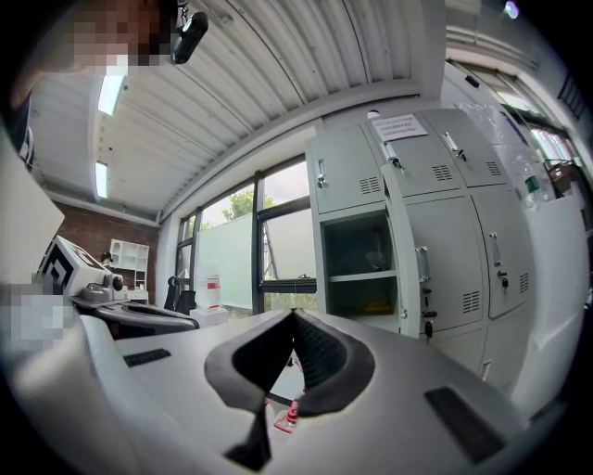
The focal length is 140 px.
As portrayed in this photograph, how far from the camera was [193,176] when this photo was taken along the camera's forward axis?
2035mm

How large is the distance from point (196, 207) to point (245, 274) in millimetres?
1930

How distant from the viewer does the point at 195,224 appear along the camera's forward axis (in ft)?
7.82

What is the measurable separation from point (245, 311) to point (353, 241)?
1.57 metres

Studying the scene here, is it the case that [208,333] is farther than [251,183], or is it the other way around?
[251,183]

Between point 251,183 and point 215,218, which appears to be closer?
point 251,183

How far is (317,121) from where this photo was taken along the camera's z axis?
1204 mm

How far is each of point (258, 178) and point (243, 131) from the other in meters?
0.65

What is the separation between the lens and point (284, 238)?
5.112 ft

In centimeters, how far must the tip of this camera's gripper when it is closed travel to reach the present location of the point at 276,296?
150.7

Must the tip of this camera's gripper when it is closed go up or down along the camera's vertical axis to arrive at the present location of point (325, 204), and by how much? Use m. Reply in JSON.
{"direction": "up", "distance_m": 0.186}

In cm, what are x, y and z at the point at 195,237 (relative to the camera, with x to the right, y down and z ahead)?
(-193.5, -1.6, 232.9)

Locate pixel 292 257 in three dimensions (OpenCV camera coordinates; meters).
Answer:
(-0.045, 0.202, 1.495)

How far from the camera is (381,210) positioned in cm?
43.2

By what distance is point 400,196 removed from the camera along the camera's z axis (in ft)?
0.66

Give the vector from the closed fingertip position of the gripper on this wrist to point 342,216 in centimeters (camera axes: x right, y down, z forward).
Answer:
(17.3, -13.3, 38.3)

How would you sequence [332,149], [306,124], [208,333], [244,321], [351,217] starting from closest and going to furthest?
[208,333] < [244,321] < [351,217] < [332,149] < [306,124]

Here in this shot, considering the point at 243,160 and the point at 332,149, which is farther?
the point at 243,160

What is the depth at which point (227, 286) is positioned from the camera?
1.79 meters

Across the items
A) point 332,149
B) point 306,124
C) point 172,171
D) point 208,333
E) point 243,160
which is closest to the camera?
point 208,333

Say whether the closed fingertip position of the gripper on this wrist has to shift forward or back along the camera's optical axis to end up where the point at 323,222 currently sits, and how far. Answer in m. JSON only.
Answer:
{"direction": "forward", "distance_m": 0.417}

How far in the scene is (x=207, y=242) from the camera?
218.3 centimetres

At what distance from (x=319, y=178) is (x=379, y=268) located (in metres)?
0.49

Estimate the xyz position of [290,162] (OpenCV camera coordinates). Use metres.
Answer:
(-0.077, -0.967, 1.651)

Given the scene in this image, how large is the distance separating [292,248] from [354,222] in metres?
1.02

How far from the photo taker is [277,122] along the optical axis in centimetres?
130.5

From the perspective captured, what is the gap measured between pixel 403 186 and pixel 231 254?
1970 millimetres
